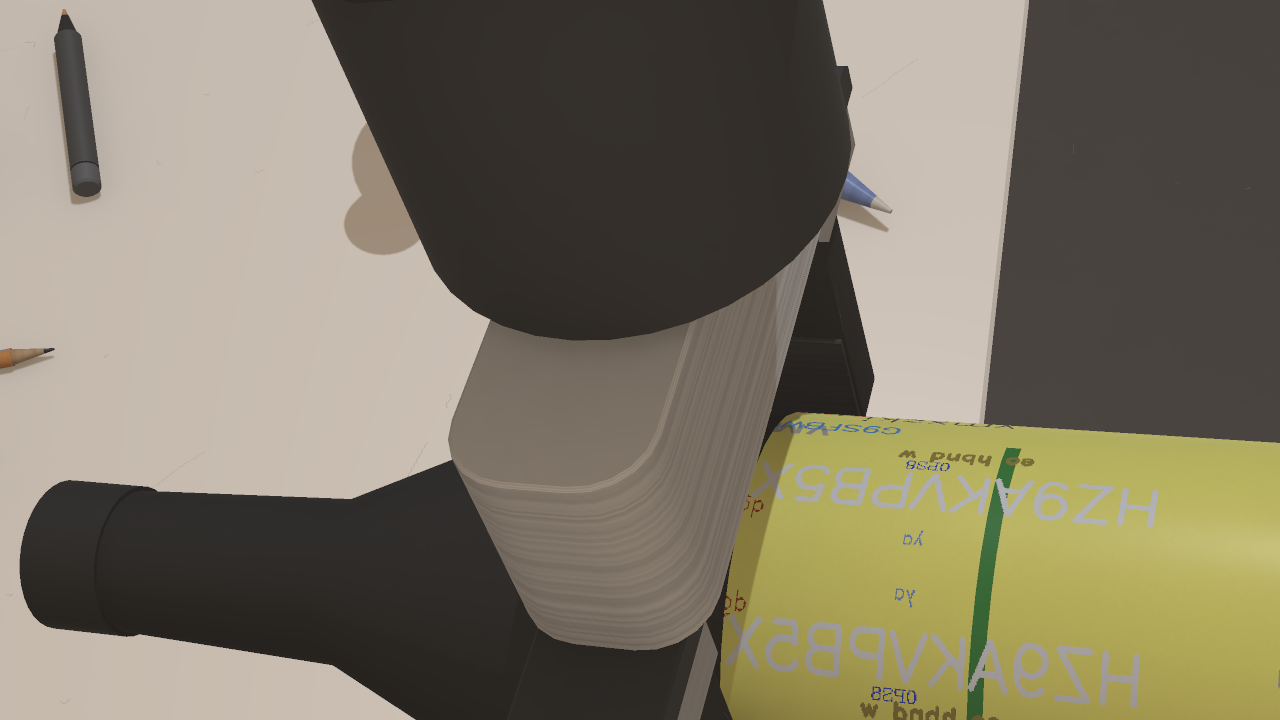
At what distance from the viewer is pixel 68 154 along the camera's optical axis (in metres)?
0.911

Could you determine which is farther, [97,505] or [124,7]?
[124,7]

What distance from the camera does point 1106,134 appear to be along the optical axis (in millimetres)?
1803

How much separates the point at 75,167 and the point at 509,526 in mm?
678

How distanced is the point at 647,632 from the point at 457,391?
570 mm

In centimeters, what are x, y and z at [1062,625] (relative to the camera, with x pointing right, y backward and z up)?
(6.5, -32.3, -4.1)

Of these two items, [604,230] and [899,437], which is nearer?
[604,230]

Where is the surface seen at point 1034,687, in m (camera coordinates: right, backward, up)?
(0.060, -0.323, -0.050)

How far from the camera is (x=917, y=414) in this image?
2.757 feet

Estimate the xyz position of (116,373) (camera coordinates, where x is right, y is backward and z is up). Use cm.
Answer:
(-21.2, -85.6, -0.5)

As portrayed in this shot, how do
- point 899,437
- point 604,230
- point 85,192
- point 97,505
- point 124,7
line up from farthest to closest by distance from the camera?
point 124,7 > point 85,192 > point 97,505 > point 899,437 > point 604,230

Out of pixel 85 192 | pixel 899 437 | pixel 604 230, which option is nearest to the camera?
pixel 604 230

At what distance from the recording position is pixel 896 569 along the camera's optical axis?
0.334 m

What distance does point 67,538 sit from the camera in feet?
1.344

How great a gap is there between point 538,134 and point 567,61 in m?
0.012

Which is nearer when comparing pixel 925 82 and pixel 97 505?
pixel 97 505

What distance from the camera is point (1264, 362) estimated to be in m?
1.668

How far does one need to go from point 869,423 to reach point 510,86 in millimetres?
142

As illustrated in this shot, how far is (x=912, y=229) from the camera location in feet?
2.929

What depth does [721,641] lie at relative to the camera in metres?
0.340

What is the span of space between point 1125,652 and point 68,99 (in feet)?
2.312

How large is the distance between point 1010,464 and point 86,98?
0.672 metres

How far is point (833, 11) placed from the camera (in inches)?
37.97
